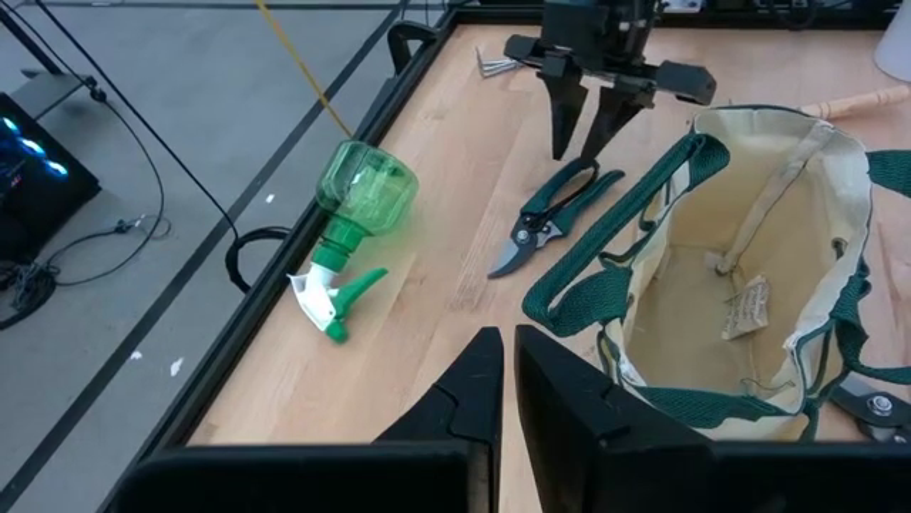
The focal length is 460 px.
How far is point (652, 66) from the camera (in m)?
0.37
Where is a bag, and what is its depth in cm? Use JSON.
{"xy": [722, 304], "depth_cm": 35.6}
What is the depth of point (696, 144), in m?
0.26
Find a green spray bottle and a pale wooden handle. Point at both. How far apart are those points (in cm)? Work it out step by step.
Green spray bottle: at (367, 184), depth: about 41.5 cm
Pale wooden handle: at (849, 106), depth: about 44.3 cm
Gap across the image: about 46.8 cm
Depth gap = 44.3 - 41.5 = 2.8 cm
Distance = sqrt(gap across the image^2 + depth gap^2) = sqrt(46.8^2 + 2.8^2) = 46.9 cm
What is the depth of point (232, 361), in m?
0.40
